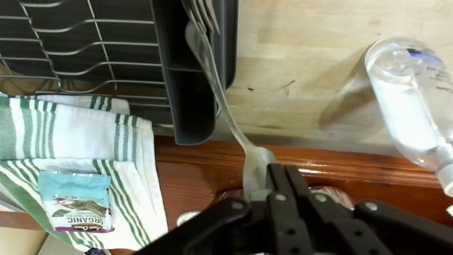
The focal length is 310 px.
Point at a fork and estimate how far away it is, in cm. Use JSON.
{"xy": [207, 13], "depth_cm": 26.9}
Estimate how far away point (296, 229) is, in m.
0.10
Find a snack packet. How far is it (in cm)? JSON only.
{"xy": [77, 201], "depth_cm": 42.7}
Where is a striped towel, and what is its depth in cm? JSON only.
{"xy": [75, 130], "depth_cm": 41.7}
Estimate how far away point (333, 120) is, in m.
0.54
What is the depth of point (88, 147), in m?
0.42
